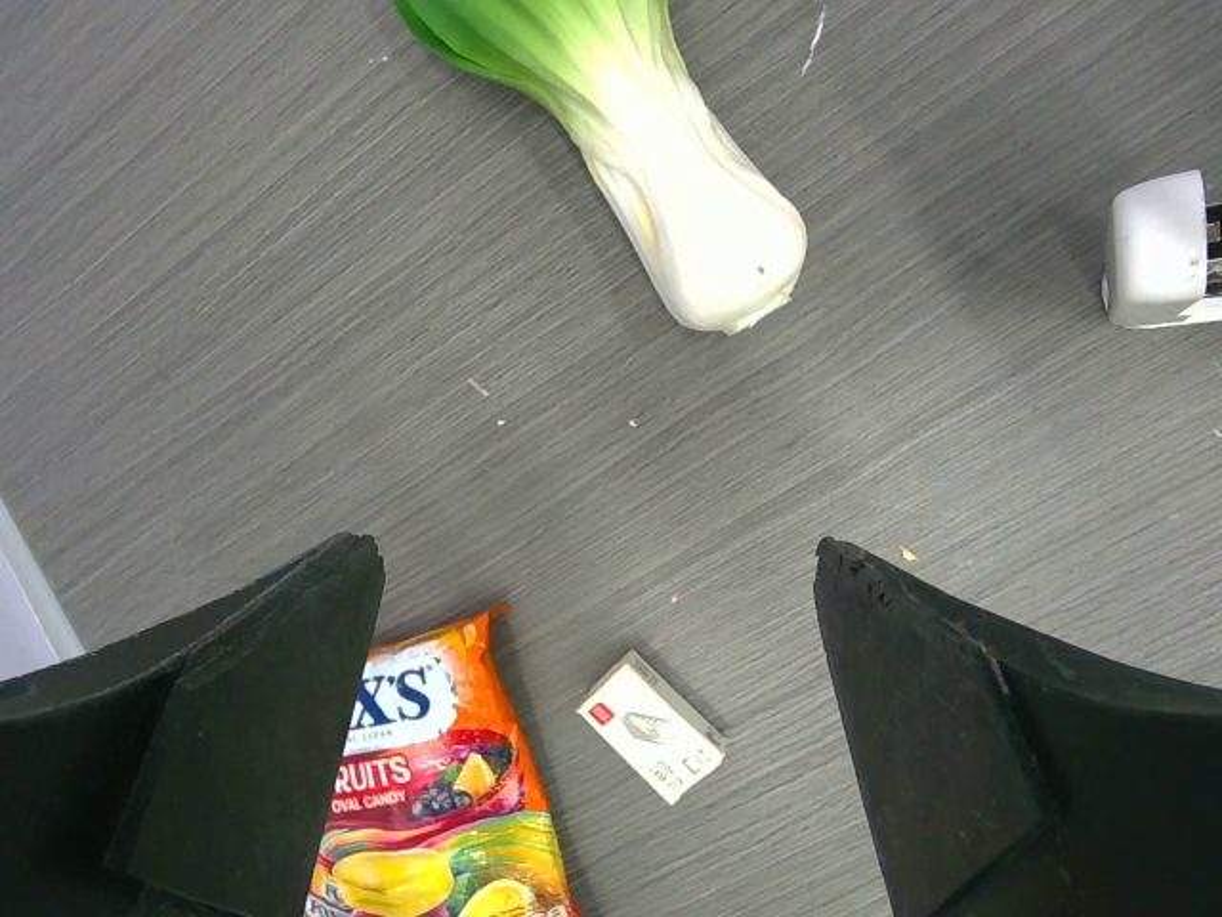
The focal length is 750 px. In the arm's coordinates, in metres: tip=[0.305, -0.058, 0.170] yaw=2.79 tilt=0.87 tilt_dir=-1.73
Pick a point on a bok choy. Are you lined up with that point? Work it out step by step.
Bok choy: pixel (718, 239)
Where the gripper would land if it went straight down: (685, 498)
Offset right in the picture ≈ 0.017 m
Offset up in the picture ≈ 0.086 m
Picture right, in the arm's axes = (cos(yaw), sin(yaw)) = (cos(2.79), sin(2.79)) = (-0.939, 0.344)
Picture up, in the arm's axes = (-sin(yaw), cos(yaw)) = (-0.344, -0.939)
Move = offset right × picture right + offset up × picture up = 0.017 × (-0.939, 0.344) + 0.086 × (-0.344, -0.939) = (-0.046, -0.075) m
New position = tip + move = (0.305, -0.058) + (-0.046, -0.075) = (0.259, -0.133) m
Length of the move = √((-0.046)² + (-0.075)²) = 0.088 m
Lined up (within 0.02 m)? 0.088 ≥ 0.02, so no
